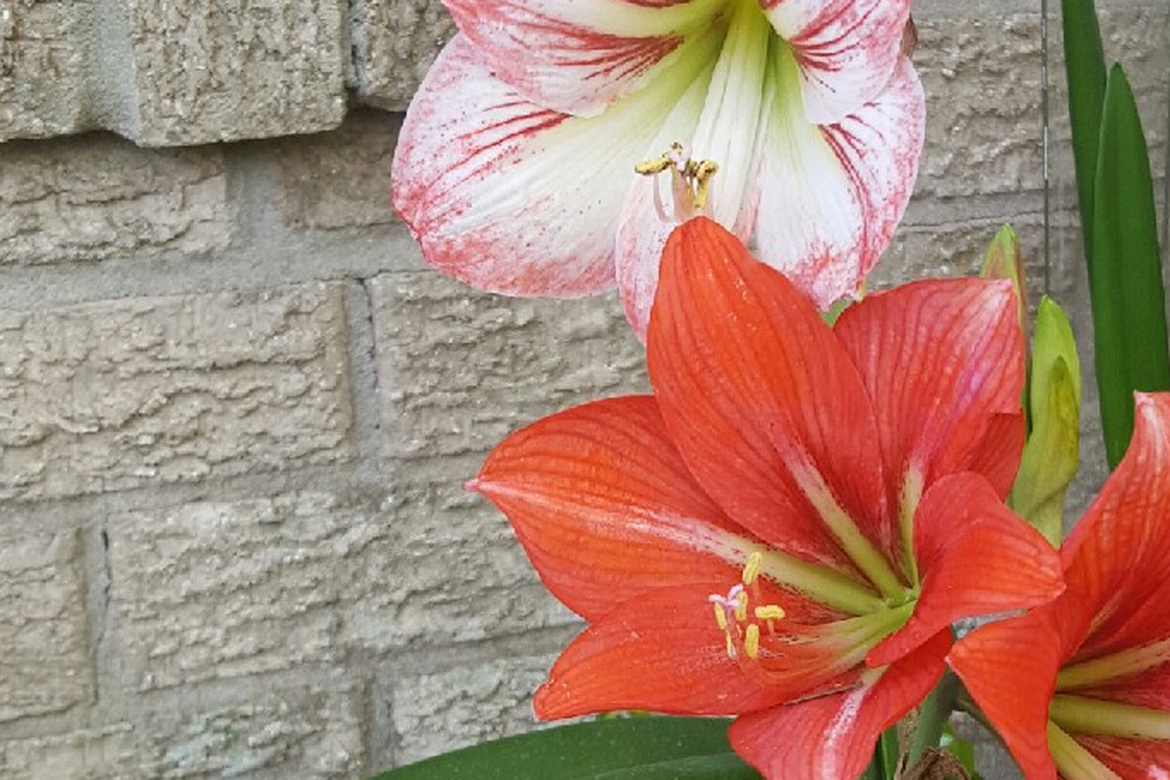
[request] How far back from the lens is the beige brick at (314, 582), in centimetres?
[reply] 101.9 cm
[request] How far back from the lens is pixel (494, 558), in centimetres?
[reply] 104.7 cm
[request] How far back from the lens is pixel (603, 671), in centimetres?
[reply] 56.5 cm
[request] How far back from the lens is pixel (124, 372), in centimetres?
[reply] 96.5 cm
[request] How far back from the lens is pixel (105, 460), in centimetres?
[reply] 97.1 cm
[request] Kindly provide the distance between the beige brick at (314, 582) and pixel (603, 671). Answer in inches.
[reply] 18.9 in
